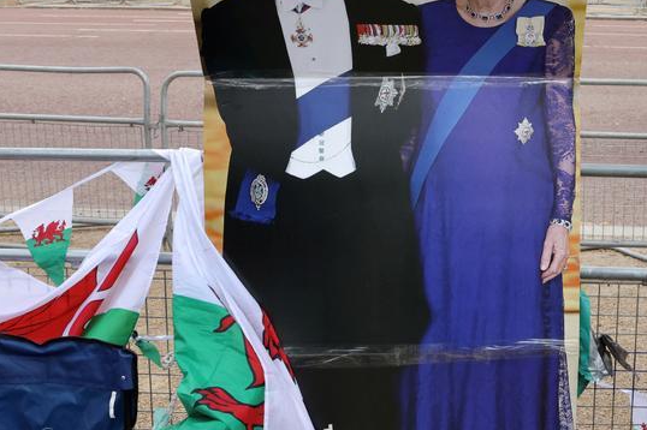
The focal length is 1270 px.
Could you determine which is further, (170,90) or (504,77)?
(170,90)

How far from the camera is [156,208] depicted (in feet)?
14.6

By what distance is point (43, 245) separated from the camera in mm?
4863

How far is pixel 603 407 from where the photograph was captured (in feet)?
17.7

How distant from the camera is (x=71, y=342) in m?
3.74

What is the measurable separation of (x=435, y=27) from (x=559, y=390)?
131 centimetres

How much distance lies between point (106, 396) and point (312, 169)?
1.03 m

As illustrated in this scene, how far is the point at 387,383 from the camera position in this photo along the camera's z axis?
4.30 meters

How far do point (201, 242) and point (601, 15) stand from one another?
23.8m

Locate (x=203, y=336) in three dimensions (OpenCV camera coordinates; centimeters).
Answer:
(-37, 38, 404)

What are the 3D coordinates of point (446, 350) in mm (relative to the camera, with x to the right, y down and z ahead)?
(418, 459, 4287)

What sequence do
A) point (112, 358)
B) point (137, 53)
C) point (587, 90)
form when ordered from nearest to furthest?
point (112, 358), point (587, 90), point (137, 53)

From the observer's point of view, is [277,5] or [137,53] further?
[137,53]

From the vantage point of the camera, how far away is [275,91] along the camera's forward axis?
4278 millimetres

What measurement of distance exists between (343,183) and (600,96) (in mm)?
10726

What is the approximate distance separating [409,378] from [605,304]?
2788mm

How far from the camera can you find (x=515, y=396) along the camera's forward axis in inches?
169

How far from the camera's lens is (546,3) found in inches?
160

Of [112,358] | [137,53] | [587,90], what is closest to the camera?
[112,358]

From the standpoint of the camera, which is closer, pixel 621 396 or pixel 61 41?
pixel 621 396

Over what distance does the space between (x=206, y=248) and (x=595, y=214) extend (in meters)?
5.11

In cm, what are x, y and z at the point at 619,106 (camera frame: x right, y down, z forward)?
(329, -121, 1381)

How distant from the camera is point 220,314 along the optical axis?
4066 mm
